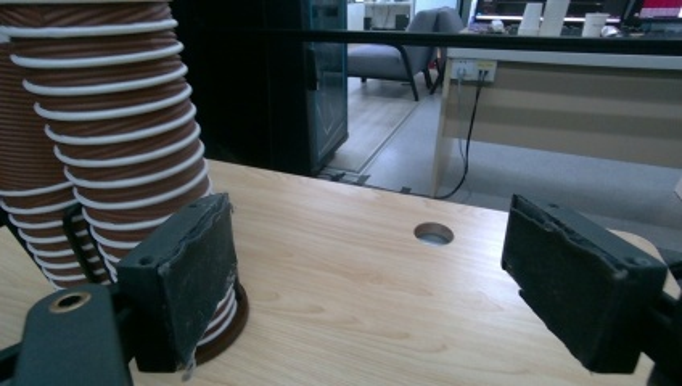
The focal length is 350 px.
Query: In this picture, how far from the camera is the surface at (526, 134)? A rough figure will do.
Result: Approximately 148 cm
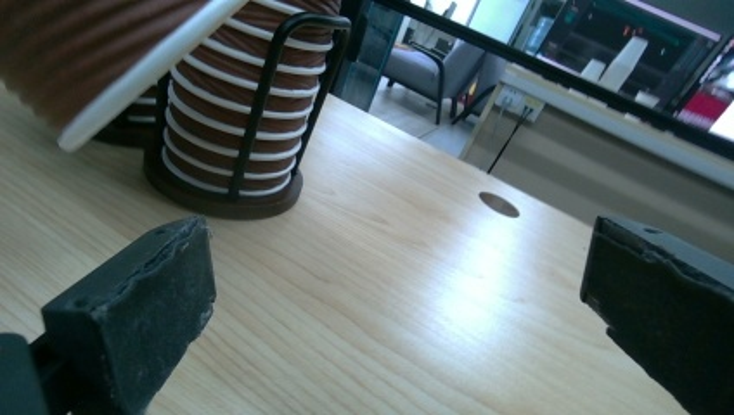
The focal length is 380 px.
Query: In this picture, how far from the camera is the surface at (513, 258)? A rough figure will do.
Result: Approximately 32 cm
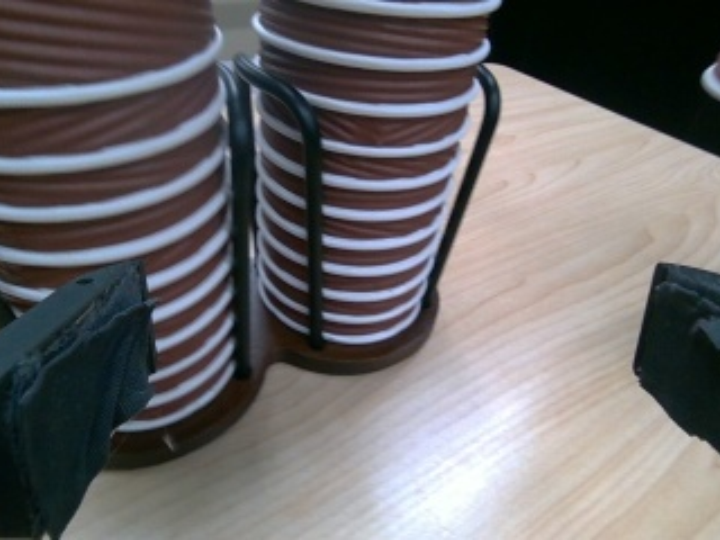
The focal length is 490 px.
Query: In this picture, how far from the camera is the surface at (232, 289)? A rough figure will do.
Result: Approximately 18 cm
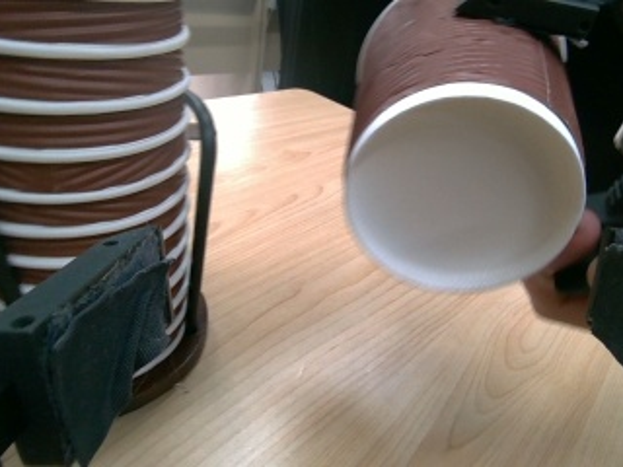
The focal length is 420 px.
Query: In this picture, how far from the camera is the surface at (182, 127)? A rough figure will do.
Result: Approximately 16 cm
